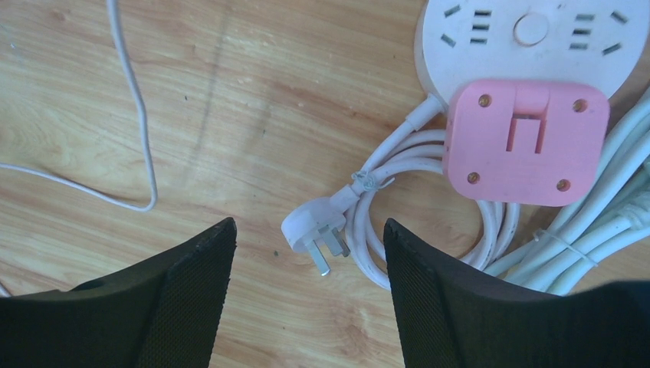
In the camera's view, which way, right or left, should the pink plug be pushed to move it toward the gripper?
left

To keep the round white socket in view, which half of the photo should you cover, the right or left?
left

